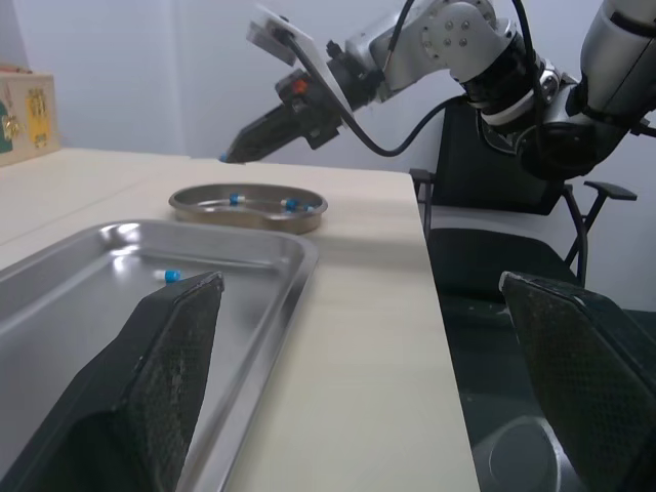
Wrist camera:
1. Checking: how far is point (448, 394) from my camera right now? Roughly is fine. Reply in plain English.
In camera coordinates, point (448, 394) has a depth of 228 mm.
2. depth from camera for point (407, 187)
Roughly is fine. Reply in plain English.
From where the picture was taken, point (407, 187) is about 627 mm away.
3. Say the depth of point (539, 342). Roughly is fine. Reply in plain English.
The range from the camera to point (539, 342) is 84 mm.
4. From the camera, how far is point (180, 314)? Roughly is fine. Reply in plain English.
Point (180, 314) lies at roughly 74 mm from the camera.
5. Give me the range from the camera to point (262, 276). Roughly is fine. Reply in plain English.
The distance from the camera to point (262, 276) is 336 mm.
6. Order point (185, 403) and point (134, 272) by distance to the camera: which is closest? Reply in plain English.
Point (185, 403) and point (134, 272) differ in depth, and the closer of them is point (185, 403).
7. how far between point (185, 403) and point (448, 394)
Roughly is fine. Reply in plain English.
As the crow flies, point (185, 403) to point (448, 394) is 188 mm.
